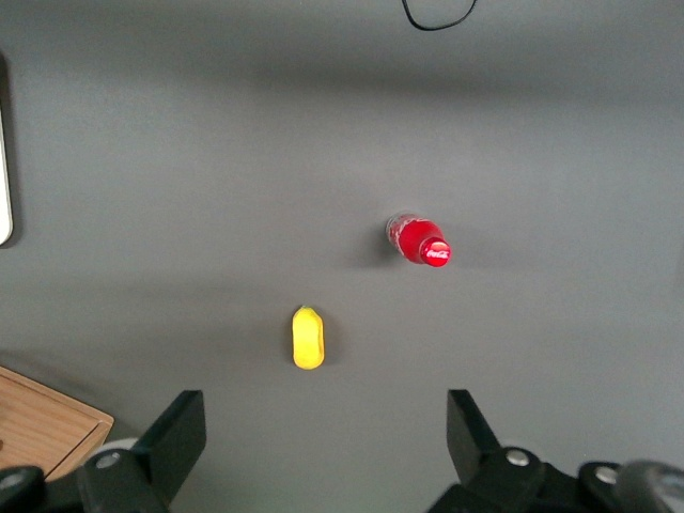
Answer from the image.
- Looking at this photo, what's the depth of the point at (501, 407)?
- 66.4 centimetres
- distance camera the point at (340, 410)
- 64.8 centimetres
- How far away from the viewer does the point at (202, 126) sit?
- 56.0 centimetres
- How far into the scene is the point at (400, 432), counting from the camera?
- 66.2 centimetres
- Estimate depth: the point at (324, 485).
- 67.4 centimetres
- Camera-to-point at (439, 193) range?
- 59.1 centimetres
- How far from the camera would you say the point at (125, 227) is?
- 57.9 centimetres
